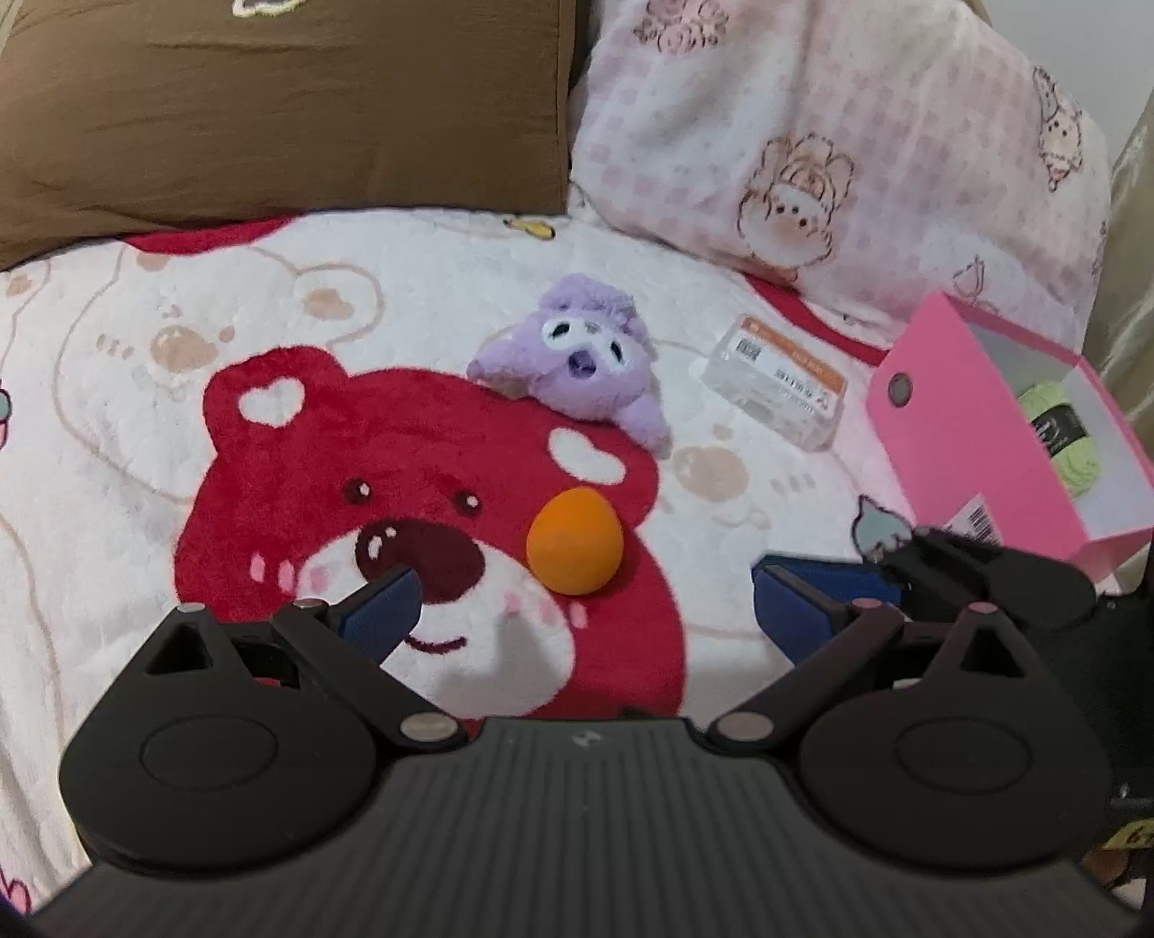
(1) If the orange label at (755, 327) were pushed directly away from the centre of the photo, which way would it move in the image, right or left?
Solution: right
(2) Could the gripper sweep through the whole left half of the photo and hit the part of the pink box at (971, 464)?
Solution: no
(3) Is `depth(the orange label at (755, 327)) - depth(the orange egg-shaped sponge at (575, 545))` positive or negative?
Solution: positive
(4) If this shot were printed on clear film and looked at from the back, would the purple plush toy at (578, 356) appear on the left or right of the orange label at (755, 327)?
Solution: right
